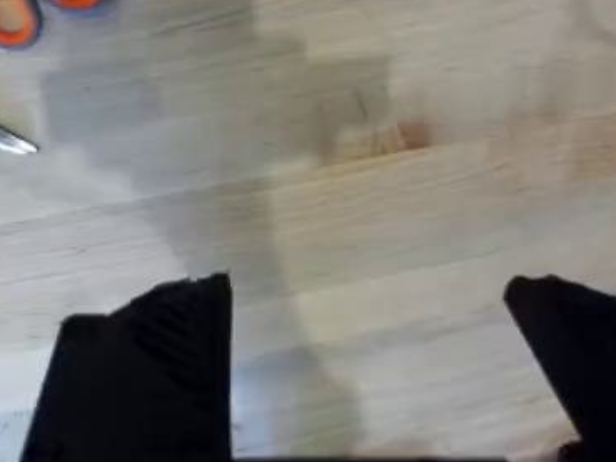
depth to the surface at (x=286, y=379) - 45.3 cm
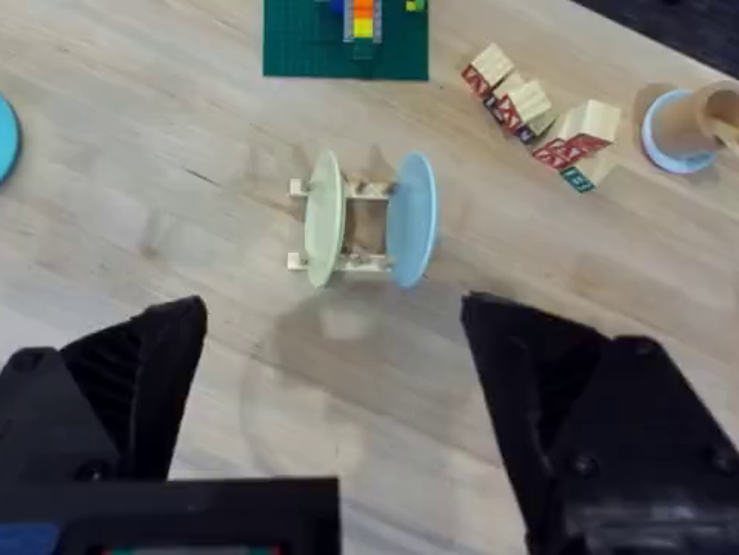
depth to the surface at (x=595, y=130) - 47.5 cm
